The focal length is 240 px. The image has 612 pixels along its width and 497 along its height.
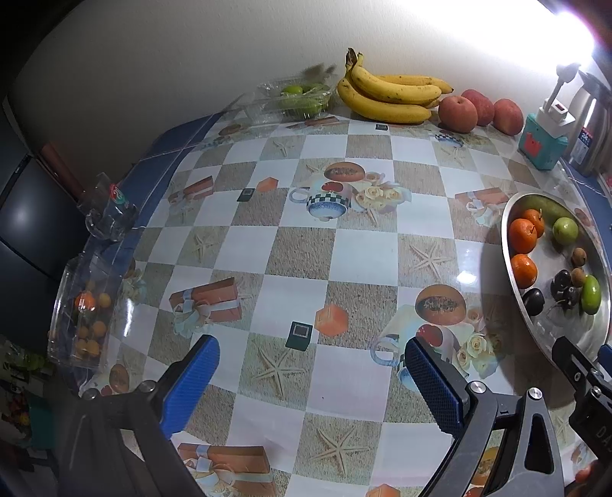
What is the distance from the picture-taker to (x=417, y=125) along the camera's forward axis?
320mm

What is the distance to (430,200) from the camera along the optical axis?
24.8 centimetres

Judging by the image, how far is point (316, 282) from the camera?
228mm

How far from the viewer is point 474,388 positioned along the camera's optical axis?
0.202 feet

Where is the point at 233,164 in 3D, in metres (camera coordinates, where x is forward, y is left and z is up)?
(0.343, 0.124, 0.172)

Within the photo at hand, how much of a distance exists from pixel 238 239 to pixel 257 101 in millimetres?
294

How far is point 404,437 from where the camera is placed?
0.148 metres

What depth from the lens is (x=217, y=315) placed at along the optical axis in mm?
230

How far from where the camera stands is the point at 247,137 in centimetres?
37.5

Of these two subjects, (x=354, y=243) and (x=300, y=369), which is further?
(x=354, y=243)

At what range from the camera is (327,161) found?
12.02 inches

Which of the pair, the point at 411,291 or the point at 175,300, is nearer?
the point at 411,291

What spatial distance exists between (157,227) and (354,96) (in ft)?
1.304

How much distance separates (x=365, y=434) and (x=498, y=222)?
0.911ft

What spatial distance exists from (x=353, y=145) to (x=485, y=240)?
0.741ft

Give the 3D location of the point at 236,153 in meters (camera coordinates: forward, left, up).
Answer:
(0.354, 0.126, 0.197)

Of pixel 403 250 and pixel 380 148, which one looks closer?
pixel 403 250

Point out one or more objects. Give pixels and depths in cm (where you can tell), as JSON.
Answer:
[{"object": "steel bowl", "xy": [509, 245]}, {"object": "patterned table", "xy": [318, 249], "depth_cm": 24.6}, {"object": "glass", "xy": [109, 214]}]
